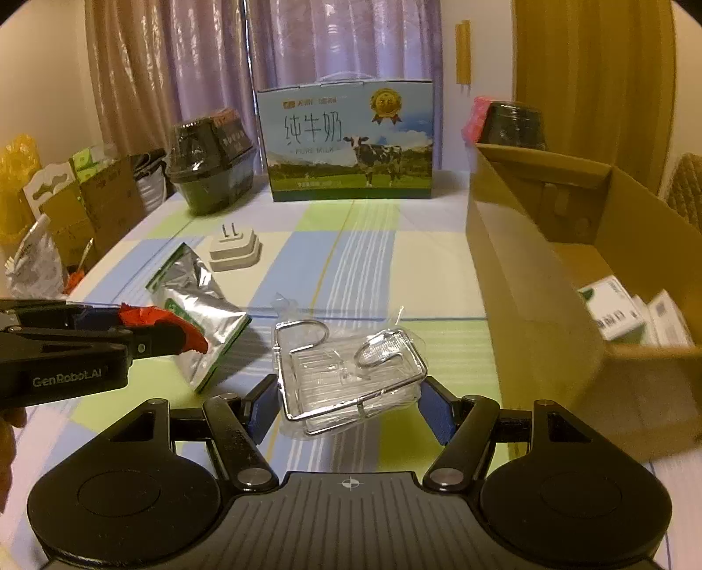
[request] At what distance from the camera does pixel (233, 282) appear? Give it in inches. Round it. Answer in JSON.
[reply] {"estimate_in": 15}
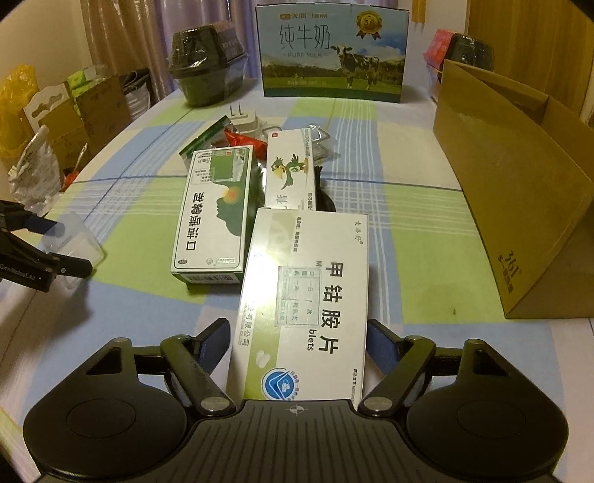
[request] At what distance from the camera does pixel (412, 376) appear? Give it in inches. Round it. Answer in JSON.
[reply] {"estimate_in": 3}
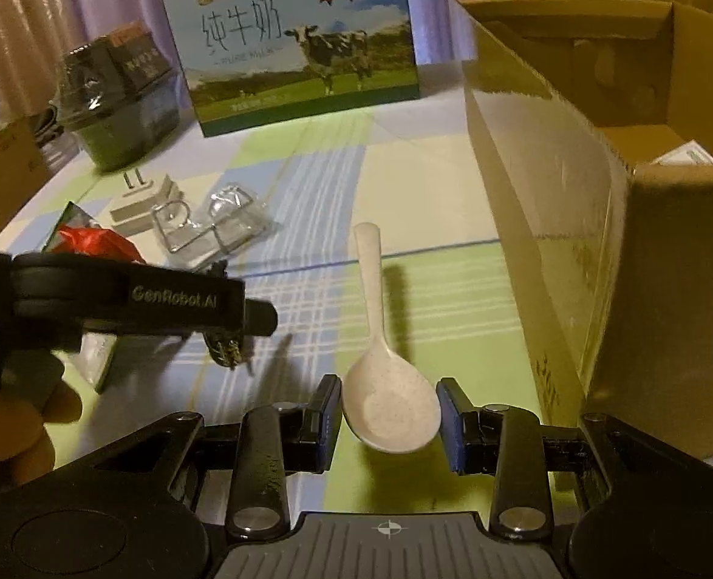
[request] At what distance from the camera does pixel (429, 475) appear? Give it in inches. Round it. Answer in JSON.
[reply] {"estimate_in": 7}
